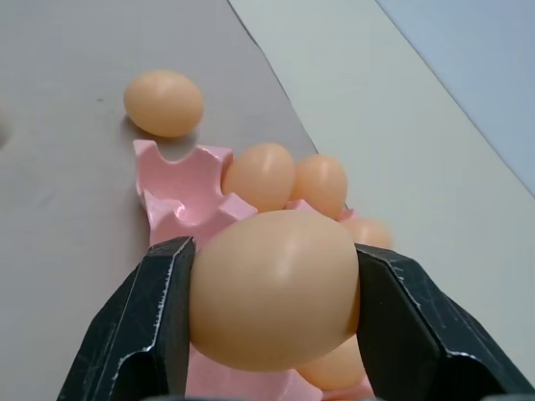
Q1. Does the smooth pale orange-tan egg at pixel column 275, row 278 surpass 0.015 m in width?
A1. yes

